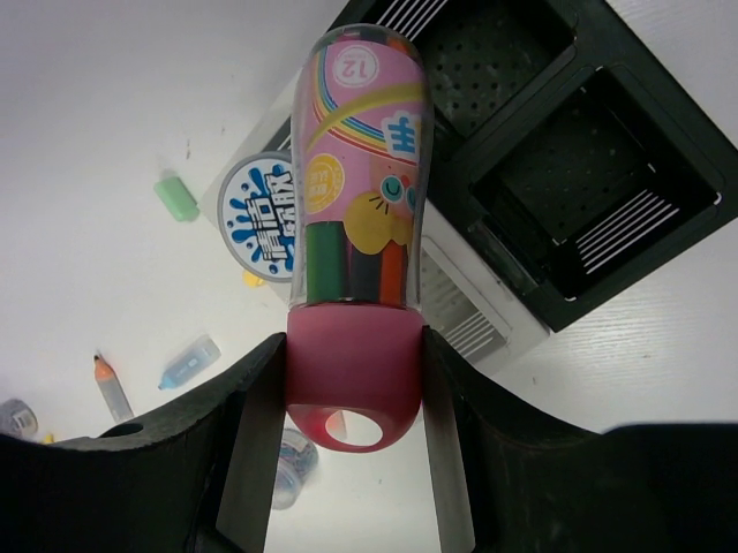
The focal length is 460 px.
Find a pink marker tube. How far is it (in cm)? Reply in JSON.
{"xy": [362, 112], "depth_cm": 14.2}
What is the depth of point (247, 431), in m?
0.094
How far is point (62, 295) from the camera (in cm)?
53.0
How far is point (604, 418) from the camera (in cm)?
36.9
